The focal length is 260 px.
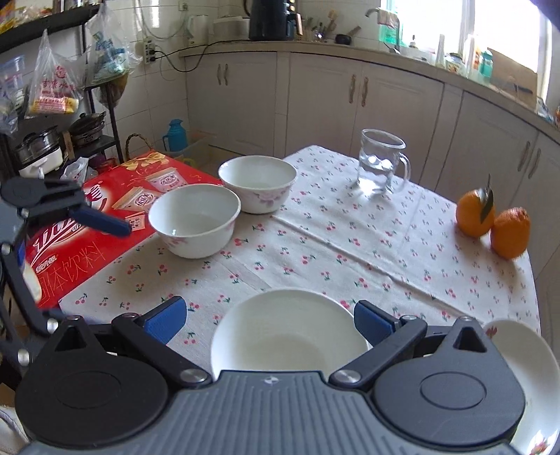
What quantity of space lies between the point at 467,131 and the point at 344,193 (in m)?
0.837

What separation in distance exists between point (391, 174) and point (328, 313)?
31.4 cm

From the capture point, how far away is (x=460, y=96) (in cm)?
70.7

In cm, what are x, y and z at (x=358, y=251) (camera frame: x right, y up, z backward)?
(11.2, -1.3, -32.1)

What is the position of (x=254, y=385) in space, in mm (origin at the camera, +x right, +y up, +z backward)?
(-4, -32, -51)

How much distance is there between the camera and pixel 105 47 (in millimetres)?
689

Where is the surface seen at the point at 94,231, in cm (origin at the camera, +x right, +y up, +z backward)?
(-29.7, 1.5, -36.4)

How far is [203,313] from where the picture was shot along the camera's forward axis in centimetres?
24.3

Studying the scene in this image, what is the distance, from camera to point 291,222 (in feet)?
1.174

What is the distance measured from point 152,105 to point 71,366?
1789 mm

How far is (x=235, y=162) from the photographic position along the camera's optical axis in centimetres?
38.0

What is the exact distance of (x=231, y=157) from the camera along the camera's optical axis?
1646 millimetres

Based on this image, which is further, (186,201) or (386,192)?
(386,192)

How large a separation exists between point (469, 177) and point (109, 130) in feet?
6.184

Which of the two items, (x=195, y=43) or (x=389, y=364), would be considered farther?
(x=195, y=43)

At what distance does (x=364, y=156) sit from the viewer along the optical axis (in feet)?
1.339

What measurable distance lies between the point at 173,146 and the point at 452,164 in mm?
1538

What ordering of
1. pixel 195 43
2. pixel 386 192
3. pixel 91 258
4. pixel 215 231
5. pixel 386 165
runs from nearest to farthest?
pixel 215 231 → pixel 91 258 → pixel 386 165 → pixel 386 192 → pixel 195 43

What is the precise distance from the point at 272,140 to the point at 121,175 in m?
1.049

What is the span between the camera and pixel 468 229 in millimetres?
346

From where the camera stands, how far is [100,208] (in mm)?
418

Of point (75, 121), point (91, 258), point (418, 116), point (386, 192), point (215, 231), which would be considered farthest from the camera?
point (75, 121)

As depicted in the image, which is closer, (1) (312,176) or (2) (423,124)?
(1) (312,176)
